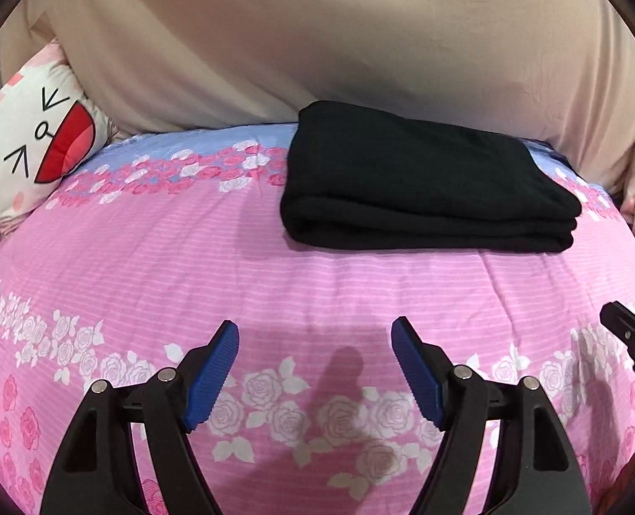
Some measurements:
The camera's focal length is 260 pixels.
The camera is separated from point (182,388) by seven centimetres.
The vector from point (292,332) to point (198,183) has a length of twenty-two centimetres.
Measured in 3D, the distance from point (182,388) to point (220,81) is forty-two centimetres.
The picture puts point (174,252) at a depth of twenty centimetres.
